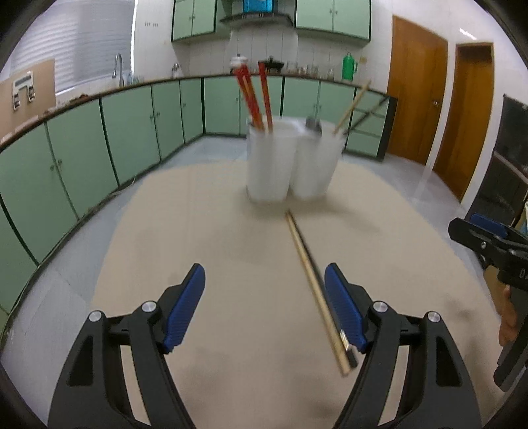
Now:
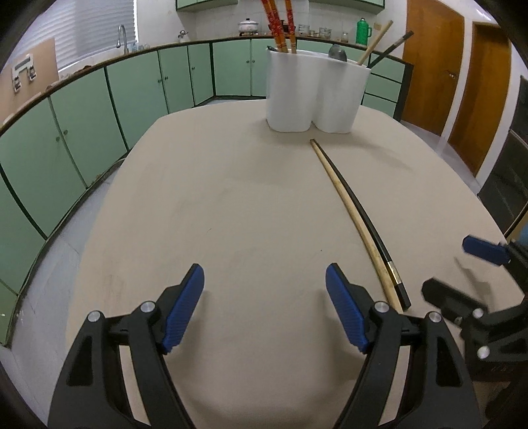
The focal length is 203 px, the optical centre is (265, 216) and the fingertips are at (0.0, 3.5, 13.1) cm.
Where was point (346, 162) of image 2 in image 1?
[318, 235]
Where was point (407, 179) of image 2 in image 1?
[375, 244]
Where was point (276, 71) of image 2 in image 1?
[254, 148]
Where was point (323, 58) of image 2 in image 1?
[298, 134]
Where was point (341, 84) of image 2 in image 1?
[316, 156]
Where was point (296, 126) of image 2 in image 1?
[274, 194]
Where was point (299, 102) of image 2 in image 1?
[277, 175]
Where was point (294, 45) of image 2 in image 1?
[271, 124]
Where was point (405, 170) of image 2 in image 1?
[376, 233]
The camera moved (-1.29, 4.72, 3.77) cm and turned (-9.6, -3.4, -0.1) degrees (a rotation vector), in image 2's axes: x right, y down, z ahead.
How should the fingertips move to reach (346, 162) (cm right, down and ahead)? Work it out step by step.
In image 1: (318, 235)
Lens distortion: too large to triangulate
Depth by eye ≈ 23.2 cm
Right of the camera ≈ 10.1 cm
Down from the camera ≈ -6.7 cm
From the fingertips = (right, down, depth) - fingertips = (10.1, -6.7, 23.2) - (0.0, 3.5, 13.1) = (10.1, -10.2, 10.1) cm
Would closing now pinch that exact spot? no
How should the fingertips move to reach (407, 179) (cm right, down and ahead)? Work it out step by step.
In image 1: (375, 244)
Lens distortion: too large to triangulate
Depth by eye ≈ 21.8 cm
Right of the camera ≈ 18.8 cm
Down from the camera ≈ -5.0 cm
From the fingertips = (right, down, depth) - fingertips = (18.8, -5.0, 21.8) - (0.0, 3.5, 13.1) = (18.8, -8.5, 8.7) cm
Would closing now pinch that exact spot? no
